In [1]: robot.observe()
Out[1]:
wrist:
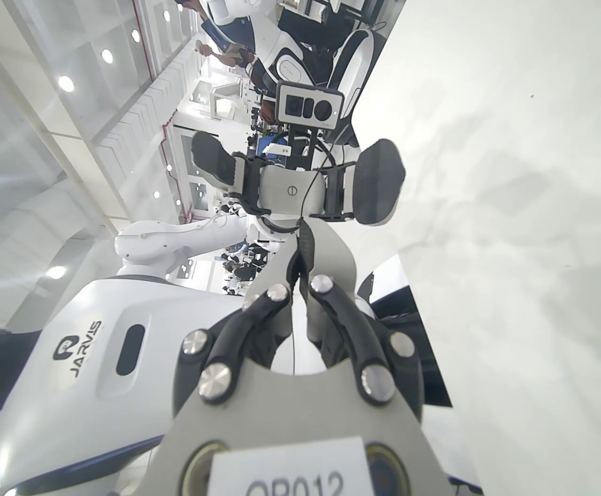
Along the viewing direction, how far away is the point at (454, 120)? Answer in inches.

9.4

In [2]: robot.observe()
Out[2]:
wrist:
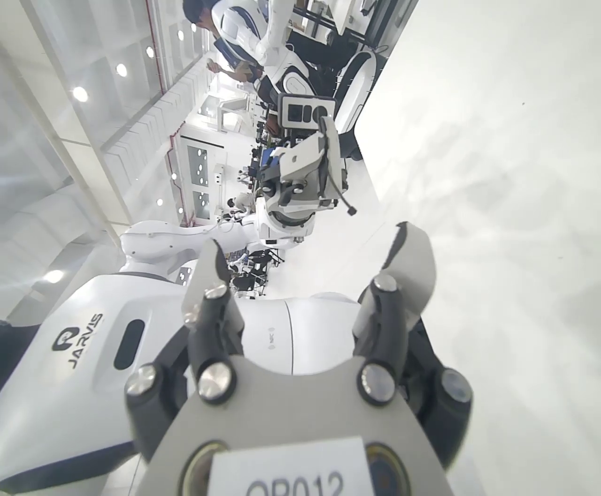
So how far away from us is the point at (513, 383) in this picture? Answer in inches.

6.5

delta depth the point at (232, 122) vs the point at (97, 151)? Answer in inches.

53.6

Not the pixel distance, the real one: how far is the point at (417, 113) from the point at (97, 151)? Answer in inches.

184.4

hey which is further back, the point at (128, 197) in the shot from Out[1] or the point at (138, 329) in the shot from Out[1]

point at (128, 197) in the shot from Out[1]

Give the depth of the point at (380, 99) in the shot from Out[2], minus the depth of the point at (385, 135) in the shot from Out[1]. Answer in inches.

2.3

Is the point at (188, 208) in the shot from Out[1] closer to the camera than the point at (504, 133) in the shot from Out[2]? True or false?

False

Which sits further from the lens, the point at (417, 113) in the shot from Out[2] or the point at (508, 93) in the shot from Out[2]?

point at (417, 113) in the shot from Out[2]

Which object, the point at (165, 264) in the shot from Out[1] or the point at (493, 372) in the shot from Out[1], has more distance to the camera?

point at (165, 264) in the shot from Out[1]

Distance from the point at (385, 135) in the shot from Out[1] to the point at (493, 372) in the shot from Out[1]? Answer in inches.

13.8

